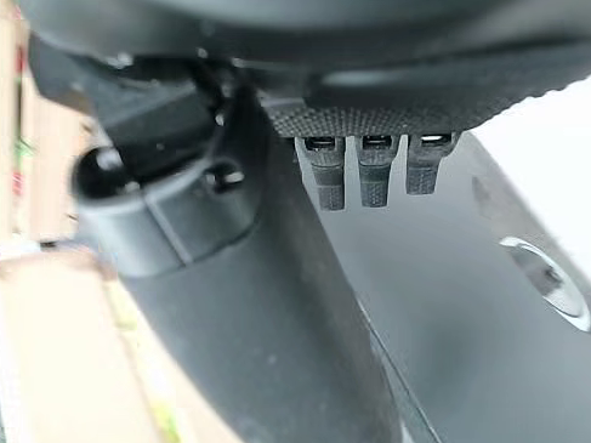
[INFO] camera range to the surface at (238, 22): 4.6 cm
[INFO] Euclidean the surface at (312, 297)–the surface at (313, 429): 3.1 cm
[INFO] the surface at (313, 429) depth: 7.5 cm
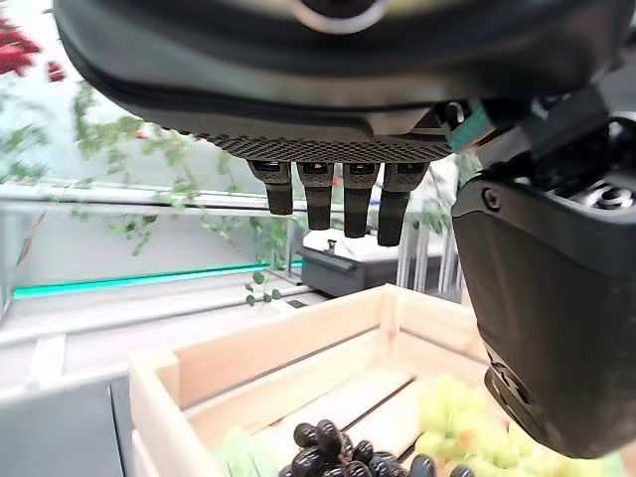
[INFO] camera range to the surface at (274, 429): 30.9 cm
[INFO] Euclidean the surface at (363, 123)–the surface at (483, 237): 3.9 cm
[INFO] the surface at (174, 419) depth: 19.0 cm
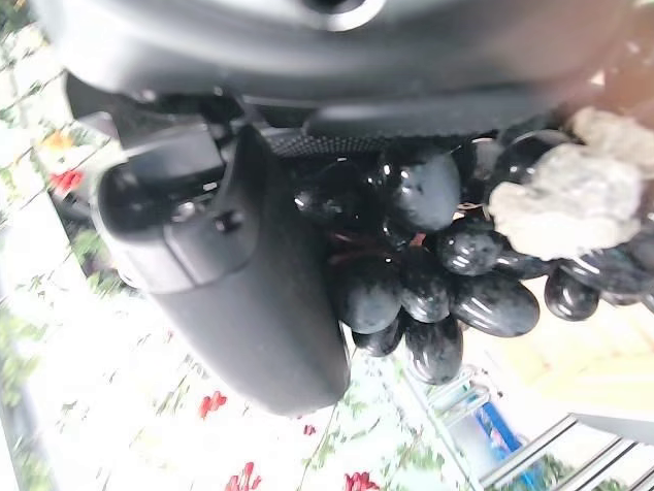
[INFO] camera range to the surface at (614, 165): 7.2 cm
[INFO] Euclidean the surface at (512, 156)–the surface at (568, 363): 56.0 cm
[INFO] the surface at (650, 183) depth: 7.3 cm
